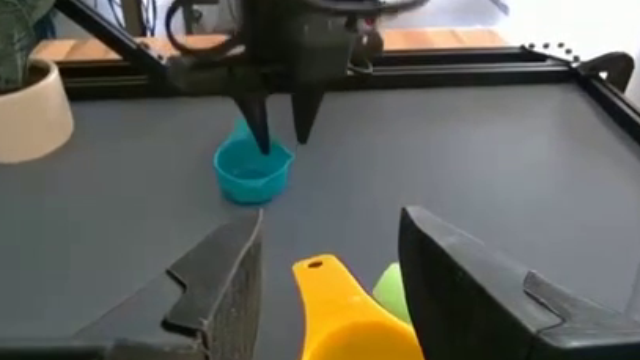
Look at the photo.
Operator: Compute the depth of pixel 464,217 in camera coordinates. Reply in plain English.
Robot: It's about 429 millimeters away.
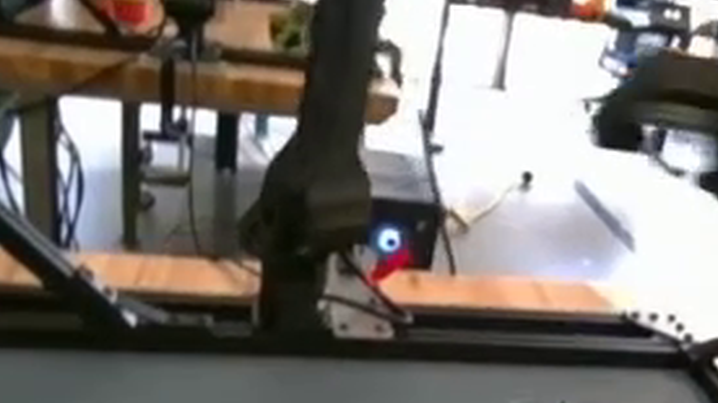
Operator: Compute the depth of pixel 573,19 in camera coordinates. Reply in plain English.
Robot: It's about 3736 millimeters away.
